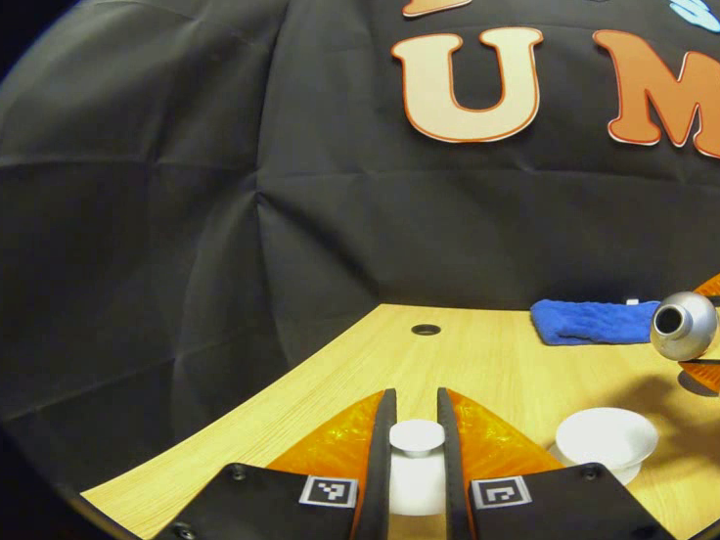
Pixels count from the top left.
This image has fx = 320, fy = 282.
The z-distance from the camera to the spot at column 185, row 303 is 0.488 meters.
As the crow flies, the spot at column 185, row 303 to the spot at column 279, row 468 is 0.497 meters.
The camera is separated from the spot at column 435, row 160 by 0.569 meters.
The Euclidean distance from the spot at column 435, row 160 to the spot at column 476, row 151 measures 0.085 meters.
